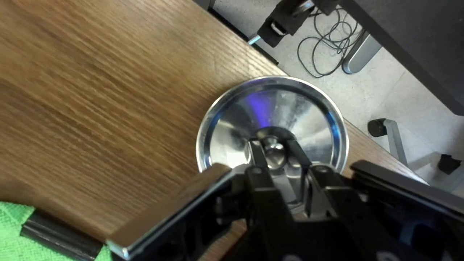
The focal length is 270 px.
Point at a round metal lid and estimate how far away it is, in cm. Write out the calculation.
Pixel: (274, 100)
Opposite edges: (201, 123), (344, 124)
Apparent size = sqrt((344 - 201)^2 + (124 - 123)^2) = 143 px
Real size ≈ 9.9 cm
Distance from the camera = focal length * real size / apparent size = 270 * 9.9 / 143 = 18.7 cm
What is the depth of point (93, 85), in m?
0.170
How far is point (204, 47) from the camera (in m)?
0.177
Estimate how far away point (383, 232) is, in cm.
8.1
